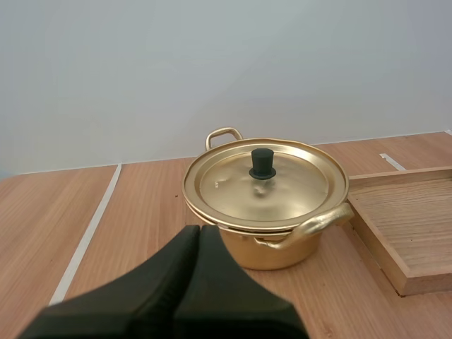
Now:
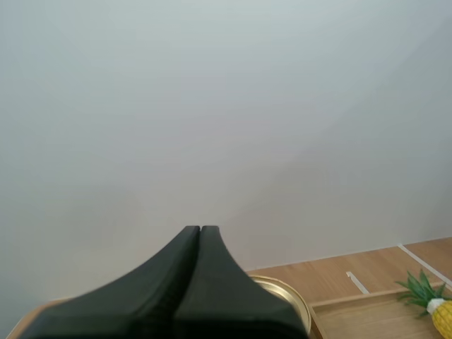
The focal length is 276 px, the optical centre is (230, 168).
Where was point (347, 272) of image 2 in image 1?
[381, 154]
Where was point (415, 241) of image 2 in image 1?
out of view
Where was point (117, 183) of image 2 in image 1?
[80, 10]
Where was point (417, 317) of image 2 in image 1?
out of view
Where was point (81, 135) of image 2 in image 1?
out of view
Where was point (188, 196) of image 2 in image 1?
[181, 38]
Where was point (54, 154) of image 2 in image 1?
out of view
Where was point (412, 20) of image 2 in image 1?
out of view
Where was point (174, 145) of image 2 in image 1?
out of view
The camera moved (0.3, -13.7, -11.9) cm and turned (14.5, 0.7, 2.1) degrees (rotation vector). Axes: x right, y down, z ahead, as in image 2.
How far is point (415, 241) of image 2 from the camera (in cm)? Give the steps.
In image 1: out of view, so can't triangulate
Depth by eye: about 65.4 cm
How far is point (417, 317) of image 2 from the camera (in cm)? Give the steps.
In image 1: out of view, so can't triangulate
Depth by eye: about 44.4 cm
